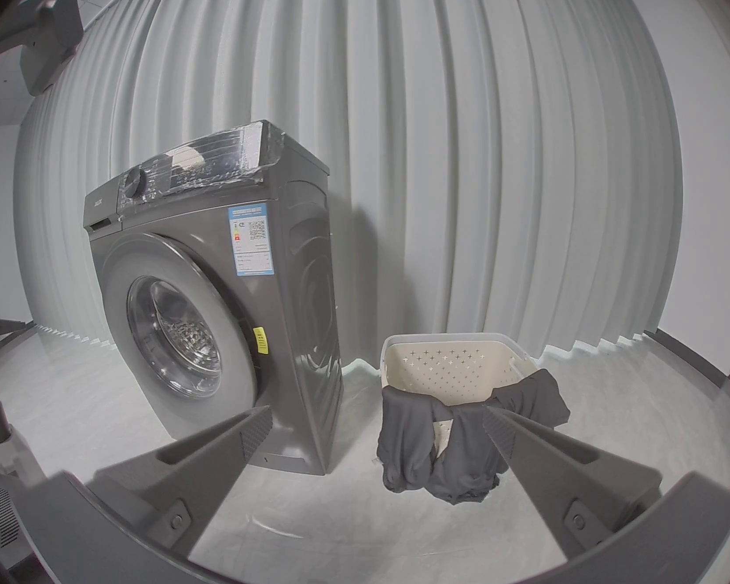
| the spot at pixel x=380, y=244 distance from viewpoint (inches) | 32.4 |
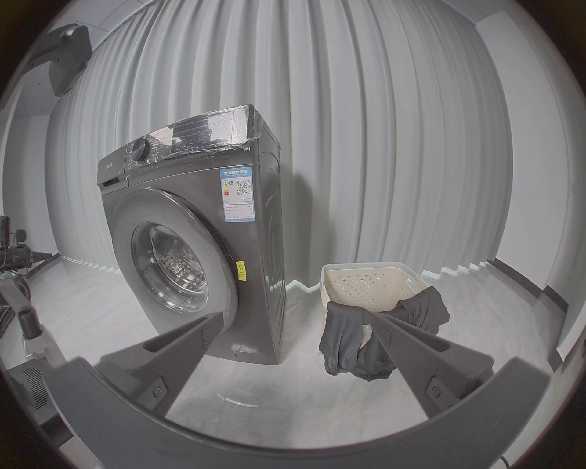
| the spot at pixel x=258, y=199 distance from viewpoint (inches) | 12.5 |
